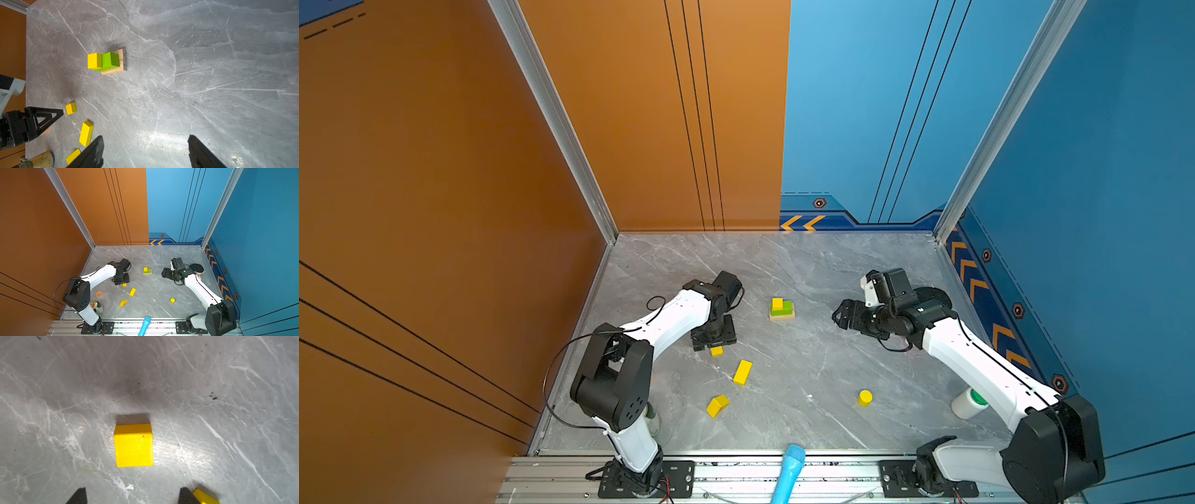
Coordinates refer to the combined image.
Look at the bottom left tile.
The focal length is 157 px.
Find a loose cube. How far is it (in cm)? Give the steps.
Pixel: (133, 445)
Endpoints: (114, 446), (153, 444)
Size in the image = √((153 − 114)² + (446 − 444)²) = 39 px
True size ≈ 3.0 cm
Depth = focal length × true size / size in the image = 157 × 3.0 / 39 = 12.1 cm
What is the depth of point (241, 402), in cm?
12.5
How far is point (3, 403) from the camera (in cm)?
13.1
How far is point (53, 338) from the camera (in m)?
0.114
